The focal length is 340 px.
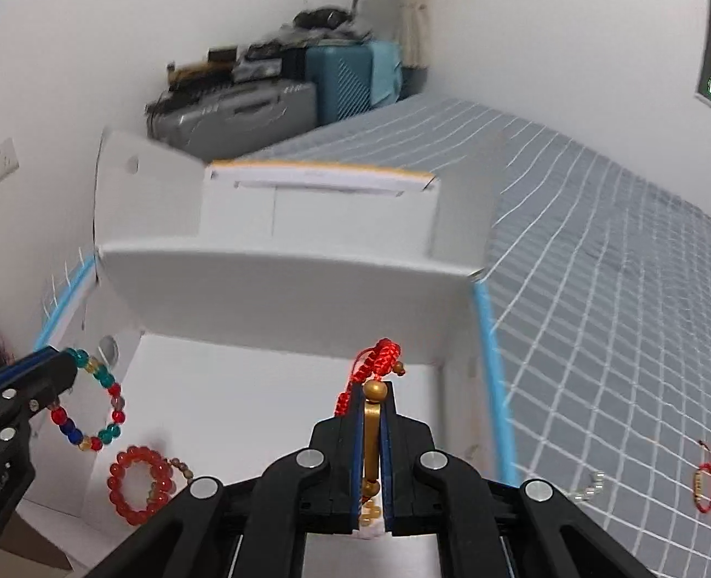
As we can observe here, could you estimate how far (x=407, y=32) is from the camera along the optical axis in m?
0.905

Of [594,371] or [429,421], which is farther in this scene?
[594,371]

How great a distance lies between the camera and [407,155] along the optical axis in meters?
0.746

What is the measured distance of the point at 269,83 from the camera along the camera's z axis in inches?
31.65

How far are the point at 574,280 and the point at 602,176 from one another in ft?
1.906

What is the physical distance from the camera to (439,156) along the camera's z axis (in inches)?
29.66

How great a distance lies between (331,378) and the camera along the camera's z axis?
0.986 feet

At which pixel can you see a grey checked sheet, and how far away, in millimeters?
(640, 310), 407 millimeters

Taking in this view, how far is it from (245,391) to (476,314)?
21.0 centimetres

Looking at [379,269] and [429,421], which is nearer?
[379,269]

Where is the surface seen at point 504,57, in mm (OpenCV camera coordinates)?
(491, -812, 876)

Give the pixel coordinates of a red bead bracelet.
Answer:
(138,485)

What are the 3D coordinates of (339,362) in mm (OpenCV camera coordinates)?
(-16, 69, 313)

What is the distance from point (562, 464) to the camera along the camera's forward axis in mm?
234

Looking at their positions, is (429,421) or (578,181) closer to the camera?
(429,421)

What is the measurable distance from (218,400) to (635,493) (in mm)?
420

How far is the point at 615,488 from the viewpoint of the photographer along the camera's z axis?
206 millimetres

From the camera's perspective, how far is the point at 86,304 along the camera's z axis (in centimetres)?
23.0

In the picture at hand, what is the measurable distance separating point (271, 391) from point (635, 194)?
3.440 ft
